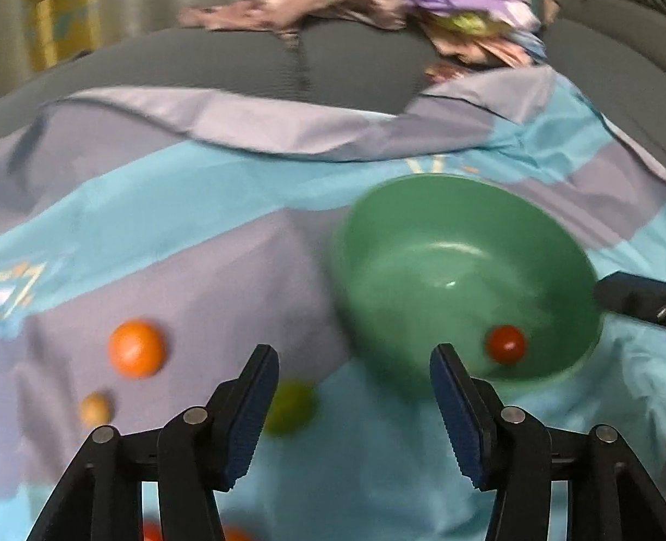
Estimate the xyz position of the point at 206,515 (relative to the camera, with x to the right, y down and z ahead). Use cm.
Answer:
(-2.4, 4.5, 4.7)

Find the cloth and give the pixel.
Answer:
(197, 245)

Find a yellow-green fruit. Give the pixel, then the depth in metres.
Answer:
[290, 406], 0.195 metres

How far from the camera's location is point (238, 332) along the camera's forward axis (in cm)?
25.3

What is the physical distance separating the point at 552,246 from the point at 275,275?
243 mm

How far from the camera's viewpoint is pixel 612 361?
0.224 m

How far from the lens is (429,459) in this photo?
6.68 inches

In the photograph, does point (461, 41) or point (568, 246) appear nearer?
point (568, 246)

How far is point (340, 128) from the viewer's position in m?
0.442

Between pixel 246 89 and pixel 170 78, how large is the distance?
0.399 feet

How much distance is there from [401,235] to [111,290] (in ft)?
0.888

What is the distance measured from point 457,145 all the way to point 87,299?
1.717ft

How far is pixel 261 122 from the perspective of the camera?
0.424 metres

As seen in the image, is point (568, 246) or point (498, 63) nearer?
point (568, 246)

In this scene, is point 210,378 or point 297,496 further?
point 210,378

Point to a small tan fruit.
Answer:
[96,409]

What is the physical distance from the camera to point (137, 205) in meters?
0.371

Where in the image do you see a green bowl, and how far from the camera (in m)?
(398, 212), 0.285 m

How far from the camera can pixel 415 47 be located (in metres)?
0.513

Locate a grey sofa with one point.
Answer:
(659, 71)

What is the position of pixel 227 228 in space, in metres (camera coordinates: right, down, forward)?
(-0.106, -0.041, 0.325)

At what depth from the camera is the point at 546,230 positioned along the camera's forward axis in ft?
0.834

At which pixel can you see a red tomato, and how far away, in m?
(505, 344), 0.225 m
